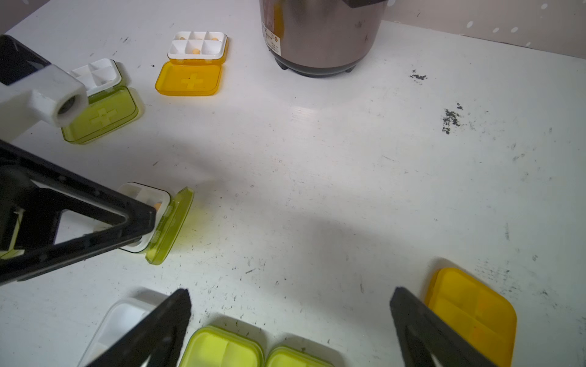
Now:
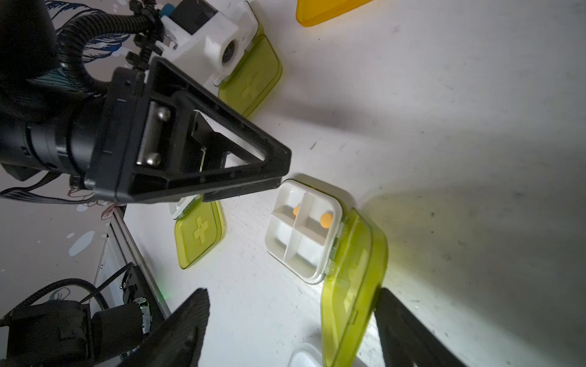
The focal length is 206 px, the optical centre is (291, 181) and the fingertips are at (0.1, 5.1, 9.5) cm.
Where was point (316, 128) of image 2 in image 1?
[158, 153]
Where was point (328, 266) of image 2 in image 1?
[154, 235]
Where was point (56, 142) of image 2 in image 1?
out of view
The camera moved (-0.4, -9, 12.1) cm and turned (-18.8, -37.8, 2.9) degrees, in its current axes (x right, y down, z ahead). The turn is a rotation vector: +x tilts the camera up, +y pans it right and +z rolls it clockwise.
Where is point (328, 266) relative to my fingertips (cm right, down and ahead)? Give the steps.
In image 1: (154, 235)
Lens distortion: small
Corrected for the turn = (154, 235) rotated by (18.8, 37.8, -2.9) degrees = (309, 163)
Shift in y = 163 - 266 = -103 px
Pixels from centre = 163 - 181 = -18 px
Depth = (focal length * move down - pixels from centre * move ahead) / shift = (206 * (-9) - (-18) * 12.1) / (-103) = (-1854 - (-217.8)) / (-103) = -1636.2 / (-103) = 15.9 cm
Right of the camera: about 2.8 cm
Down from the camera: about 6.1 cm
Offset = (right, down, depth) - fingertips = (2.8, 6.1, 15.9) - (0.1, 5.1, 9.5) = (2.7, 1.0, 6.4) cm
Between the fingers? no
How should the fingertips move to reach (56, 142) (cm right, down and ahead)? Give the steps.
In image 1: out of view, so can't triangulate
Depth: about 12.2 cm
Right of the camera: about -14.0 cm
Down from the camera: about -2.1 cm
Offset = (right, down, depth) - fingertips = (-14.0, -2.1, 12.2) - (0.1, 5.1, 9.5) = (-14.1, -7.2, 2.7) cm
Between the fingers? no
